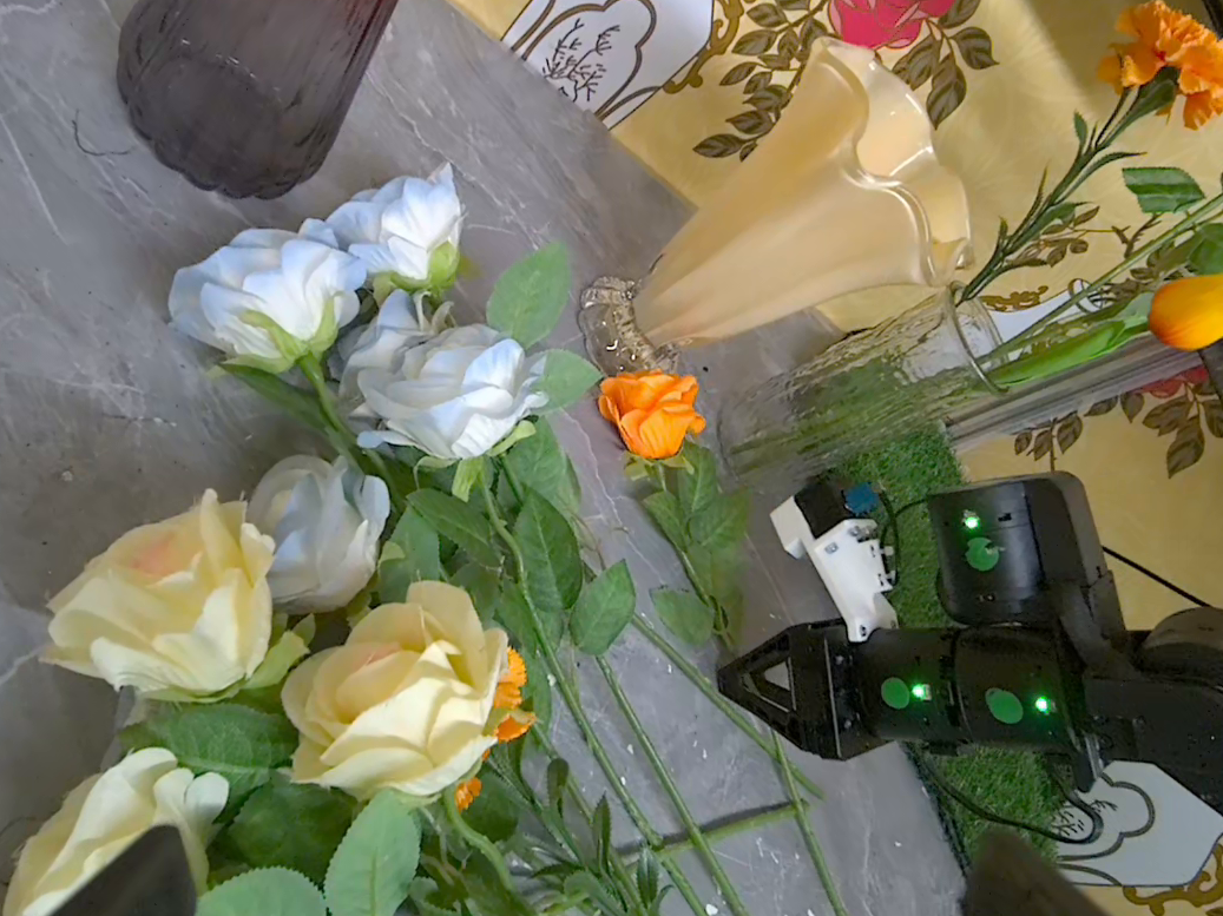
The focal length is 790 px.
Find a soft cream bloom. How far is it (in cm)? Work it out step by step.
Position in the image: (163, 615)
Edges: (115, 542), (227, 690)
Size in the image = √((227 - 115)² + (690 - 542)²) = 186 px
Actual size ≈ 5.8 cm
Depth = focal length × actual size / size in the image = 790 × 5.8 / 186 = 24.6 cm
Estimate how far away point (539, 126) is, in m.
0.62
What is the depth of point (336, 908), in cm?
26.4
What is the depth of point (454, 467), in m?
0.40
